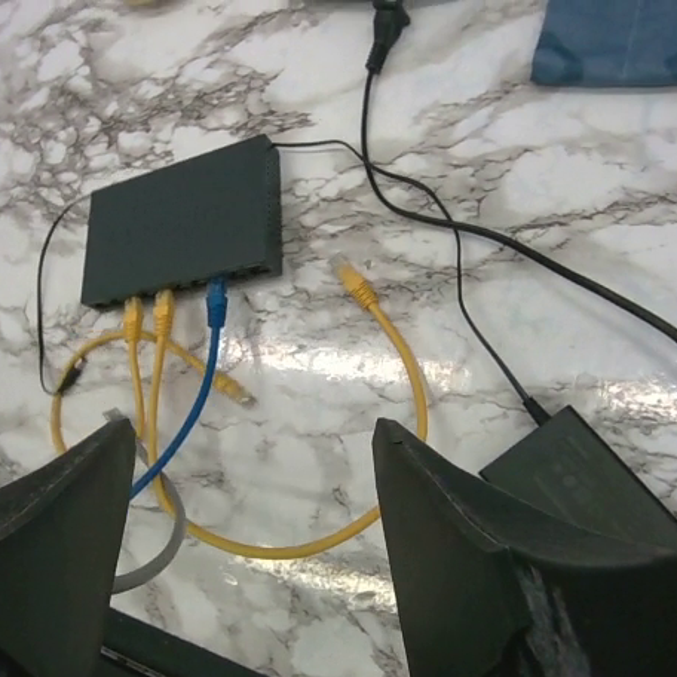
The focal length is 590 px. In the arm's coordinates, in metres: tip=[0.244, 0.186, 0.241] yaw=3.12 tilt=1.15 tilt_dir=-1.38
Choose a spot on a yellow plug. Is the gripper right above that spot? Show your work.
Yellow plug: at (355, 282)
Spot straight below the gripper: (431, 469)
Offset right in the image ≈ -0.038 m
Offset up in the image ≈ 0.119 m
Image right, in the arm's axes = (cos(yaw), sin(yaw)) = (cos(3.12), sin(3.12)) = (-1.000, 0.022)
Image up, in the arm's axes = (-sin(yaw), cos(yaw)) = (-0.022, -1.000)
Move = offset right × image right + offset up × image up = -0.038 × (-1.000, 0.022) + 0.119 × (-0.022, -1.000) = (0.035, -0.120) m
New position = tip + move = (0.244, 0.186) + (0.035, -0.120) = (0.279, 0.066) m
Distance to move = √(0.035² + (-0.120)²) = 0.125 m
Lined up (within 0.02 m)? 0.125 ≥ 0.02, so no
